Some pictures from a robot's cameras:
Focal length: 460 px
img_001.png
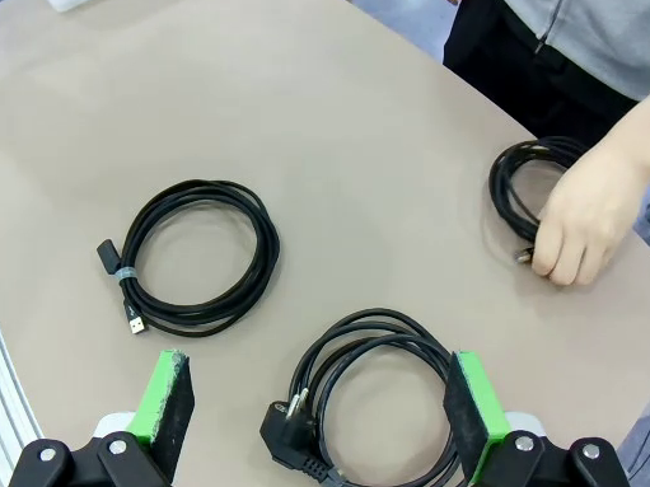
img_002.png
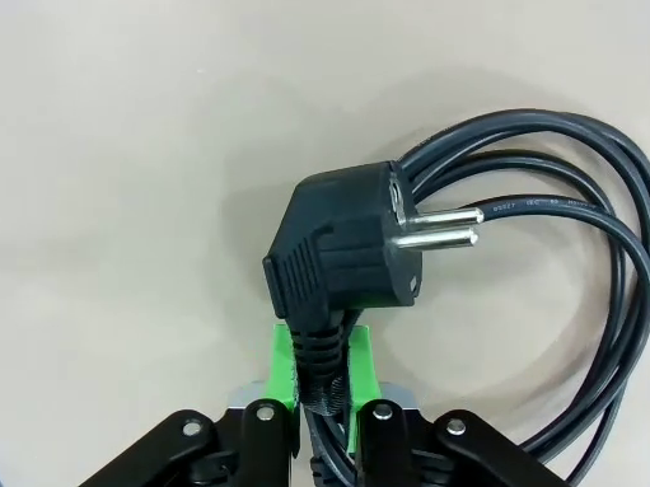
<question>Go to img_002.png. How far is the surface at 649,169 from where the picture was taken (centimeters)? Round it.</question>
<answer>14cm.</answer>
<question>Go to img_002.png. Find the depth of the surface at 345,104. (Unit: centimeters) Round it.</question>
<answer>14cm.</answer>
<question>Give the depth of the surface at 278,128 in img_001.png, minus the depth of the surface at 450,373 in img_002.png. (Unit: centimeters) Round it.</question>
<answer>32cm.</answer>
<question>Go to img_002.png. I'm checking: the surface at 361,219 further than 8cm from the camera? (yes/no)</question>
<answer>Yes.</answer>
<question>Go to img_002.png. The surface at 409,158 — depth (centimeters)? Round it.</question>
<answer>14cm.</answer>
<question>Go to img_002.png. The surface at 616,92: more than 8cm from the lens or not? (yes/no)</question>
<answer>Yes.</answer>
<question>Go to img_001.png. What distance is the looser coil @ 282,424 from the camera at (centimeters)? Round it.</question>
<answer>31cm.</answer>
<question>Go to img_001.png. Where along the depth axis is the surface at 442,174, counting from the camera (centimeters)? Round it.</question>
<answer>47cm.</answer>
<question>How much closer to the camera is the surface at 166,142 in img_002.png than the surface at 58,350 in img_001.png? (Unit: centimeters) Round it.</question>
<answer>22cm.</answer>
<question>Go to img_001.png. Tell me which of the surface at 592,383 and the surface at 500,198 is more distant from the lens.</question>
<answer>The surface at 500,198.</answer>
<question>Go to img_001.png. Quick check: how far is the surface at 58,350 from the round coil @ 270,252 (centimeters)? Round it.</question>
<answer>22cm.</answer>
